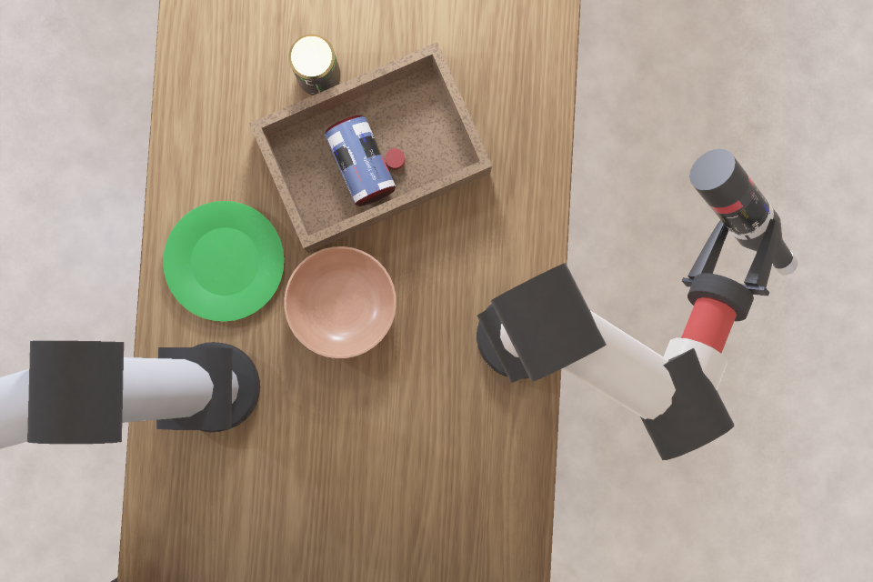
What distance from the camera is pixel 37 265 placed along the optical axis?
2.886 metres

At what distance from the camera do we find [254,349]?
1980mm

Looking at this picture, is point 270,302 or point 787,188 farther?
point 787,188

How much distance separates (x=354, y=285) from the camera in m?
1.982

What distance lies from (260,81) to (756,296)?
1.343m

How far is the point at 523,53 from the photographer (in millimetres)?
2007

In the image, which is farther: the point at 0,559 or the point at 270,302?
the point at 0,559

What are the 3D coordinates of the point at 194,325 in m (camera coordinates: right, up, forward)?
(-0.364, -0.051, 1.983)

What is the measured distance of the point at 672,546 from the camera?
2846 millimetres

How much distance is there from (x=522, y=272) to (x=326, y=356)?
321 mm

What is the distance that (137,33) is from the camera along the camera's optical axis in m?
2.918

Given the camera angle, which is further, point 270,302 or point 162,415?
point 270,302

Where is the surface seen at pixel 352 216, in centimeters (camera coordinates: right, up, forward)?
(-12.2, 10.8, 191.7)

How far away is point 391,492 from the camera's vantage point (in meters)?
1.967

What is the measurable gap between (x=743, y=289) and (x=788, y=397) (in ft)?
4.374

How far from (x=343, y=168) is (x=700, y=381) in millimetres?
655

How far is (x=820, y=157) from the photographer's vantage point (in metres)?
2.897

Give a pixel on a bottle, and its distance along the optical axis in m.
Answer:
(738, 204), 1.609 m

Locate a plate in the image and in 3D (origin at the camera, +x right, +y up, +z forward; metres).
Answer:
[223,261], at (-0.321, 0.044, 1.984)
